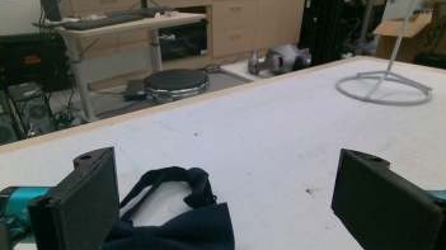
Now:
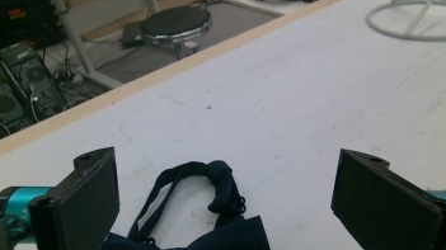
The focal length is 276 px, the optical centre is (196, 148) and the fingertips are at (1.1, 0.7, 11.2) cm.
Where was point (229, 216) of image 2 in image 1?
[201, 206]
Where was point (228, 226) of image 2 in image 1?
[198, 209]
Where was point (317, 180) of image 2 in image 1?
[281, 192]
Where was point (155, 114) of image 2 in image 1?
[148, 135]
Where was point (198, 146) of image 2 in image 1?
[182, 161]
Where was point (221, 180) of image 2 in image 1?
[198, 181]
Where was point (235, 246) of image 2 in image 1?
[203, 226]
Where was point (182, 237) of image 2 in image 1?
[157, 225]
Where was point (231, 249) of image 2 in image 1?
[199, 228]
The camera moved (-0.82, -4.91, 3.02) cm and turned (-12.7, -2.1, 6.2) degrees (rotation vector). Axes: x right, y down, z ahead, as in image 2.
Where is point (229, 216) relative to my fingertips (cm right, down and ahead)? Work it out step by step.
Match in image 1: (201, 206)
Lens distortion: small
Without the rotation = (201, 206) rotated by (12.7, 2.1, -6.2) degrees = (214, 143)
Parallax in y = 143 - 216 = -73 px
Pixels from centre = 143 - 148 = -5 px
Depth = (focal length × move down - pixels from centre × move ahead) / parallax = (276 × (-4.91) - (-5) × 3.02) / (-73) = (-1355.16 - (-15.1)) / (-73) = -1340.06 / (-73) = 18.4 cm
Right of the camera = (x - centre x) × depth / focal length = (229 - 196) × 18.4 / 276 = 2.2 cm
Down from the camera = (y - centre y) × depth / focal length = (216 - 148) × 18.4 / 276 = 4.5 cm
From the fingertips = (right, down, depth) - fingertips = (2.2, 4.5, 18.4) - (1.1, 0.7, 11.2) = (1.1, 3.8, 7.2) cm
Between the fingers? no
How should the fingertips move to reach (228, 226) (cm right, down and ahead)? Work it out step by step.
Match in image 1: (198, 209)
Lens distortion: small
Without the rotation = (198, 209) rotated by (12.7, 2.1, -6.2) degrees = (211, 146)
Parallax in y = 146 - 226 = -80 px
Pixels from centre = 146 - 148 = -2 px
Depth = (focal length × move down - pixels from centre × move ahead) / parallax = (276 × (-4.91) - (-2) × 3.02) / (-80) = (-1355.16 - (-6.04)) / (-80) = -1349.12 / (-80) = 16.9 cm
Right of the camera = (x - centre x) × depth / focal length = (228 - 196) × 16.9 / 276 = 2.0 cm
Down from the camera = (y - centre y) × depth / focal length = (226 - 148) × 16.9 / 276 = 4.8 cm
From the fingertips = (right, down, depth) - fingertips = (2.0, 4.8, 16.9) - (1.1, 0.7, 11.2) = (0.9, 4.1, 5.7) cm
Between the fingers? no
